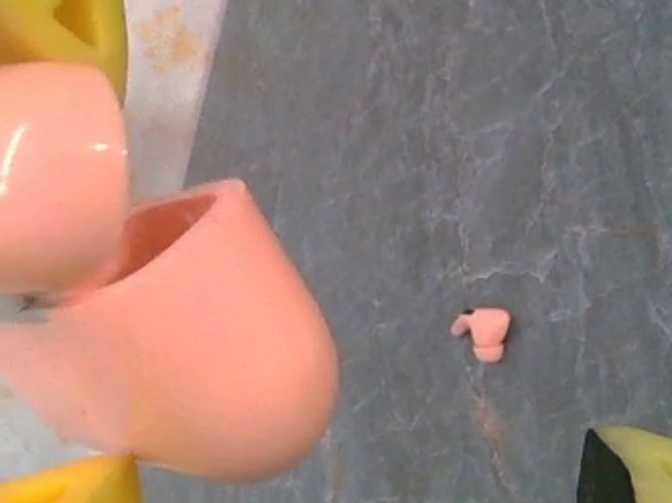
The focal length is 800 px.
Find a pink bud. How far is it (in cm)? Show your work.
Location: (480, 333)
Edges: (481, 309), (481, 362)
Apparent size = 362 − 309 = 53 px
Actual size ≈ 2.1 cm
Distance = focal length × actual size / apparent size = 800 × 2.1 / 53 = 31.7 cm
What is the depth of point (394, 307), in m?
0.386
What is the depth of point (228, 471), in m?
0.087
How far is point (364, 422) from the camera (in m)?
0.378
